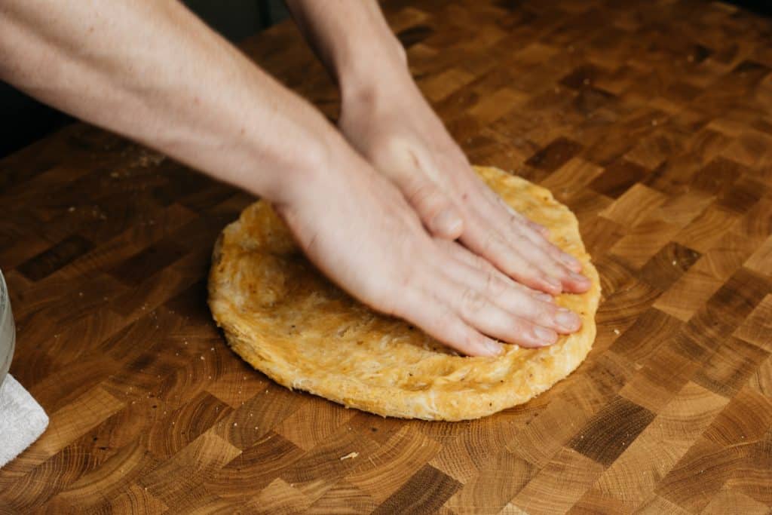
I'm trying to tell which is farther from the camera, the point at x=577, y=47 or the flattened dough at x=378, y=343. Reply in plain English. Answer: That would be the point at x=577, y=47.
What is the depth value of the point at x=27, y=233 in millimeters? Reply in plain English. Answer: That's 1001 millimetres.
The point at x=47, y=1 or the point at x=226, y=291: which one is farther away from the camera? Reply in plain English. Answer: That would be the point at x=226, y=291.
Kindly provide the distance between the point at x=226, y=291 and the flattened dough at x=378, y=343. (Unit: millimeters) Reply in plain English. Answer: It's about 110 millimetres.
